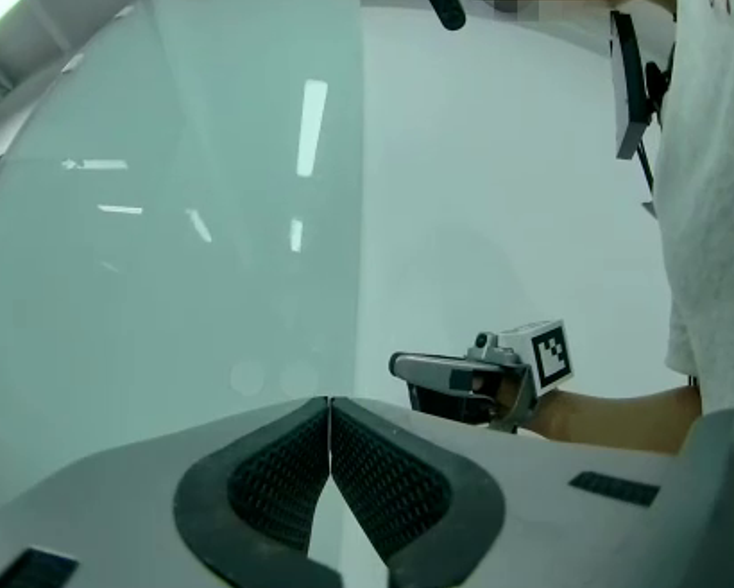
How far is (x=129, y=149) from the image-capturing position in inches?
22.31

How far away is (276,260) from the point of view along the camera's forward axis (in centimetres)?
54.5

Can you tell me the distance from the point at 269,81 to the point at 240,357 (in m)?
0.823

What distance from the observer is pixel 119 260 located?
500 mm

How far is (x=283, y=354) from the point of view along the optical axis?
0.509 m

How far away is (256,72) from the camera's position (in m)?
0.675

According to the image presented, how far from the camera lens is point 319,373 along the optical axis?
50.8 cm

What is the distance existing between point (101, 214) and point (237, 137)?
452 millimetres

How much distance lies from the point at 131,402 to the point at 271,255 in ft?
1.517

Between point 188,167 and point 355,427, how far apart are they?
30.25 inches

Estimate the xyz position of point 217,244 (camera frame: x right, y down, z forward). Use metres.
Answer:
(-0.332, -0.107, 0.538)

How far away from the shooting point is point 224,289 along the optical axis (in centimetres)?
52.0

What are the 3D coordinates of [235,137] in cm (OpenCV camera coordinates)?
(-35.1, -42.7, 60.7)

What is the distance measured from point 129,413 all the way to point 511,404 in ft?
2.306

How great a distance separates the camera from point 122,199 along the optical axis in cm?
53.2

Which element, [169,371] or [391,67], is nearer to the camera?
[169,371]

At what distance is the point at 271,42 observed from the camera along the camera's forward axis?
725 mm

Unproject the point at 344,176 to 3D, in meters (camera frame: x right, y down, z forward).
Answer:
(-0.049, -0.278, 0.602)

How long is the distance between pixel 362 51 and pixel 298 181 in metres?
0.616
